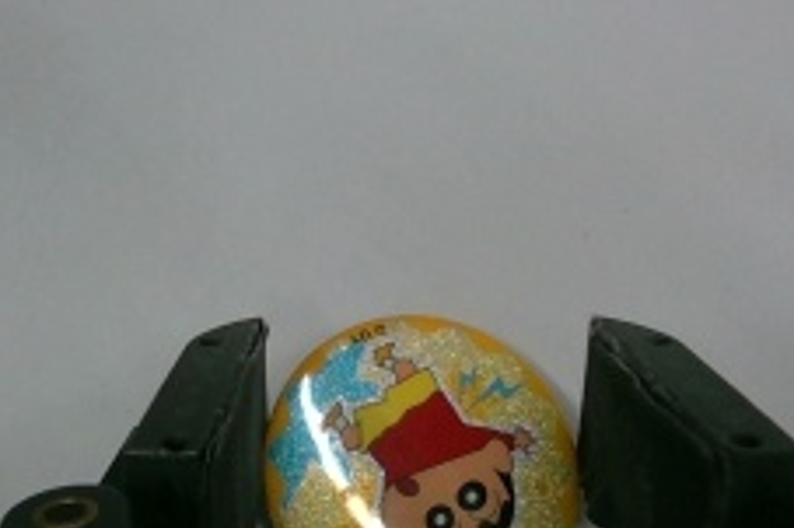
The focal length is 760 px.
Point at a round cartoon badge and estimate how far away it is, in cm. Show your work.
Position in the image: (421, 480)
Edges: (267, 475), (575, 475)
Size in the image = 575 - 267 = 308 px
Physical size ≈ 3.6 cm
Depth = focal length * physical size / size in the image = 760 * 3.6 / 308 = 8.9 cm
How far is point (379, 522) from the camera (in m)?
0.085
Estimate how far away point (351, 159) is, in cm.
14.0
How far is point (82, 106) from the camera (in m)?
0.147
